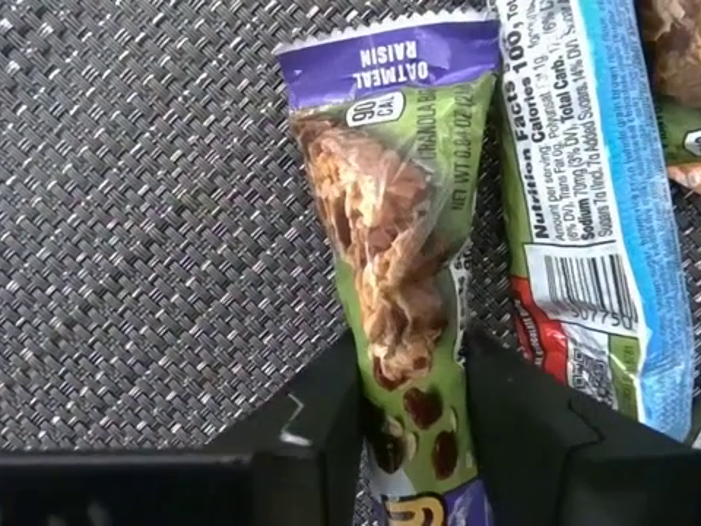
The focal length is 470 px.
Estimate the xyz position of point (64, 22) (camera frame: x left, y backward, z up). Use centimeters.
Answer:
(5.9, -10.0, 5.0)

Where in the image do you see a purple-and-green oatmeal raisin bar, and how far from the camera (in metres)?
(396, 249), 0.078 metres

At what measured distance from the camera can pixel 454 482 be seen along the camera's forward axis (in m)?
0.084

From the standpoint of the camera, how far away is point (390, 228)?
7.8cm

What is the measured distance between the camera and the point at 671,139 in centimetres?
8.9

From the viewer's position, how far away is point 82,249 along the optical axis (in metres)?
0.107

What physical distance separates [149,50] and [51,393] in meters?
0.081

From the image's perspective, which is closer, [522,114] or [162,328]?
[522,114]

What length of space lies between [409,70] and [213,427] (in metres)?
0.090

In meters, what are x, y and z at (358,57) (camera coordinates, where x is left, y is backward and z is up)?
(-0.001, -0.079, 0.034)

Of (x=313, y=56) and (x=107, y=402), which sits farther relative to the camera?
(x=107, y=402)

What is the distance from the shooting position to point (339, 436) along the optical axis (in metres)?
0.067

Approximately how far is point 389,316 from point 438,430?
22 mm

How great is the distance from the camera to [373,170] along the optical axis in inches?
3.07

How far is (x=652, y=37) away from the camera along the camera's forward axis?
83 millimetres

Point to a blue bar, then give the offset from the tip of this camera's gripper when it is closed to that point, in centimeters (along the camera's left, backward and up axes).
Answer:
(586,218), offset (-2.4, 3.3, 2.7)

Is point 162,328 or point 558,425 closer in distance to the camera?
point 558,425

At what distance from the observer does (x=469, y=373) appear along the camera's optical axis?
8.9 centimetres

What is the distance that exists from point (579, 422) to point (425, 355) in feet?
0.086
